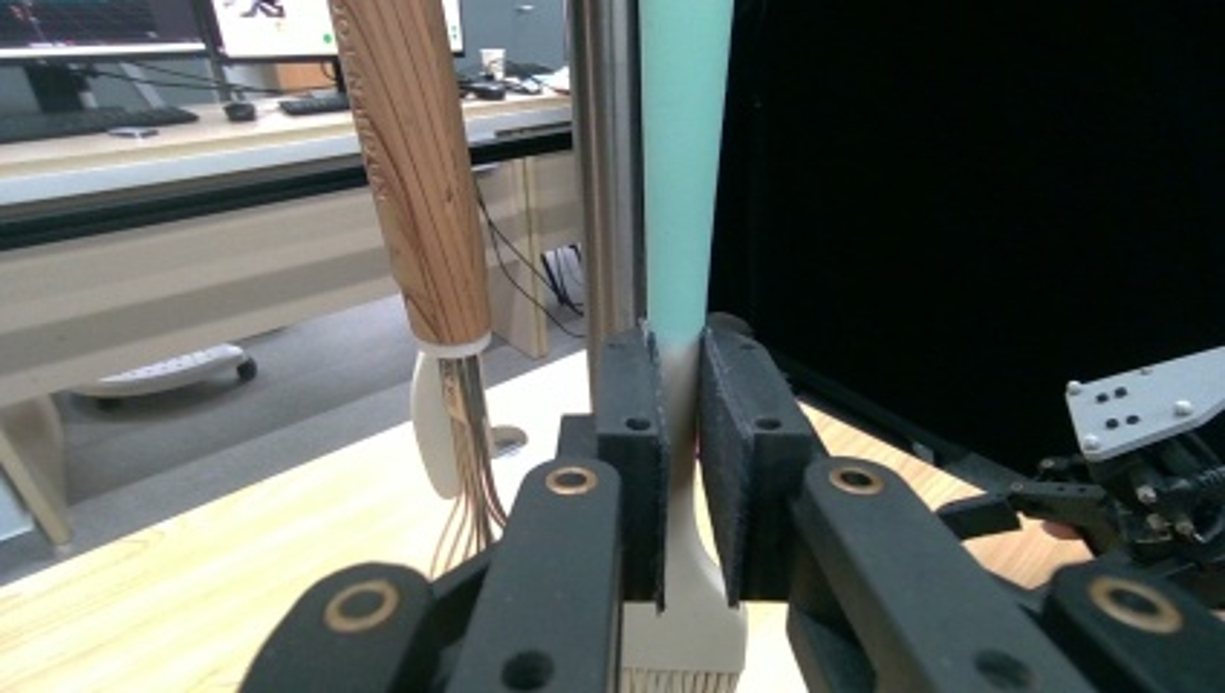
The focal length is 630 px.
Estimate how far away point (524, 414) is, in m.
0.596
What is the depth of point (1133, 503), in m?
0.273
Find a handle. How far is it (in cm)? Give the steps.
Pixel: (371, 59)
Edge pixels: (371, 181), (470, 161)
Size in pixels = √((470 − 371)² + (181 − 161)²) = 101 px
Real size ≈ 1.8 cm
Depth = focal length × real size / size in pixels = 630 × 1.8 / 101 = 11.2 cm
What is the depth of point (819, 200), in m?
1.037
